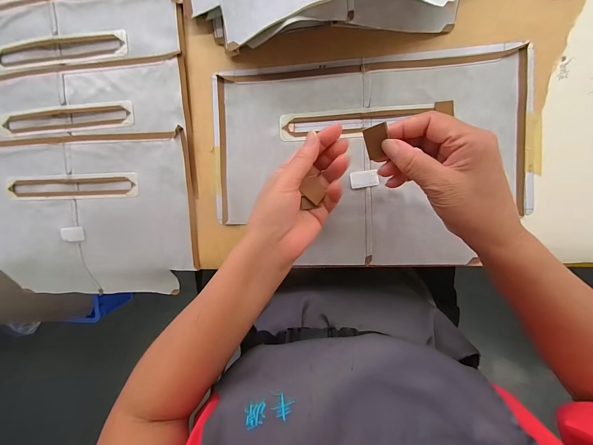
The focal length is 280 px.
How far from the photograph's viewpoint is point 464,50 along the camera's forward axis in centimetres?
31.7

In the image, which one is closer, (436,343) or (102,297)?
(436,343)

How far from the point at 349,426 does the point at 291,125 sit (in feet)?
0.996

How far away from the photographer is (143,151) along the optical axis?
358mm

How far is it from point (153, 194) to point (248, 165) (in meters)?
0.135

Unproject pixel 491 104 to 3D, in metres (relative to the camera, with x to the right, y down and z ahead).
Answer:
(0.219, -0.133, 0.315)

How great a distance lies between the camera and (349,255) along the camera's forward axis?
346 millimetres

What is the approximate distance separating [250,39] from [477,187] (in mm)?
272

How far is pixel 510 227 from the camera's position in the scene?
224mm

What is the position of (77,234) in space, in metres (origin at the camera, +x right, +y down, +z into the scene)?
(-0.304, 0.017, 0.373)

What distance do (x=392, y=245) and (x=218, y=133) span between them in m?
0.261

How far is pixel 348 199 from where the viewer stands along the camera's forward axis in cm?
34.1

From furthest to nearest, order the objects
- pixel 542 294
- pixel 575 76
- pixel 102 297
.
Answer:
1. pixel 102 297
2. pixel 575 76
3. pixel 542 294

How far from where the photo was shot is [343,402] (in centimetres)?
21.0

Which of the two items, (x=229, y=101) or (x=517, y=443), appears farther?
(x=229, y=101)

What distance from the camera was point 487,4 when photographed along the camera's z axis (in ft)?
1.017

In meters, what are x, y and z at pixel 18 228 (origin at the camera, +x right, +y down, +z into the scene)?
(-0.389, 0.008, 0.375)

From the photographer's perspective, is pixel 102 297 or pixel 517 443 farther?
pixel 102 297

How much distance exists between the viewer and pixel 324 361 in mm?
242

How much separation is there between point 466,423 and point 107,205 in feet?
1.459

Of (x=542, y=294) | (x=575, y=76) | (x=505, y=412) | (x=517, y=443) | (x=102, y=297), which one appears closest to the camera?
(x=517, y=443)

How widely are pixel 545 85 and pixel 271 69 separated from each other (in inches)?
12.19

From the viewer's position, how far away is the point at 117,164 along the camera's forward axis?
36.0 cm
